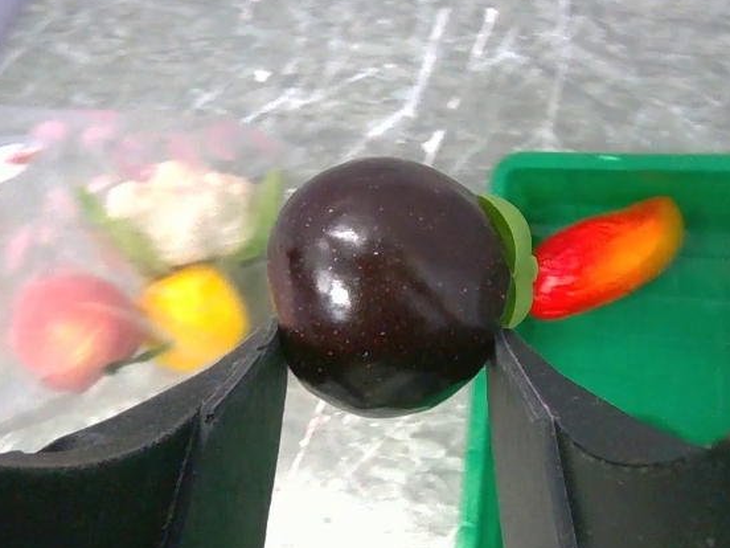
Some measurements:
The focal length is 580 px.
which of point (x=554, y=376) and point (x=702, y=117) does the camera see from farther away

Farther: point (x=702, y=117)

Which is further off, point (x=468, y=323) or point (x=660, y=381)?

Point (x=660, y=381), I'd say.

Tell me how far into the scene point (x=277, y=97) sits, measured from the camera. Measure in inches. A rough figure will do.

The camera is 20 in from point (x=277, y=97).

